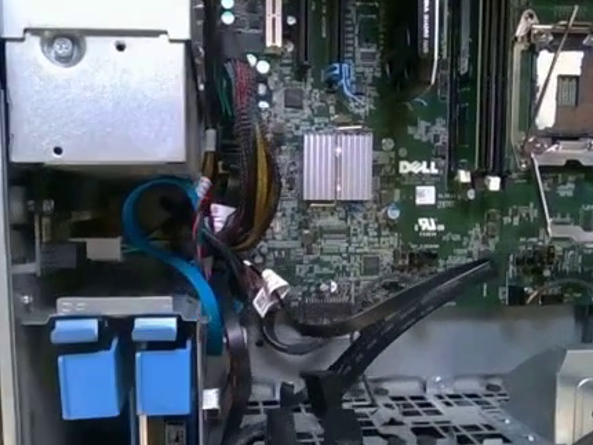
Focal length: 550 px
Quick one: depth of the perforated grey cage wall at x=484, y=412 (mm)?
=> 340 mm.
Identify whichever of the spot at pixel x=411, y=37 and the spot at pixel x=457, y=50 lies farther from the camera.
=> The spot at pixel x=457, y=50.
Measure how much further back the spot at pixel x=308, y=203 is relative to the spot at pixel x=235, y=316. Measure in mm.
=> 101 mm.
What depth would a depth sensor at the camera report for the spot at pixel x=145, y=218 (mm)?
=> 278 mm.
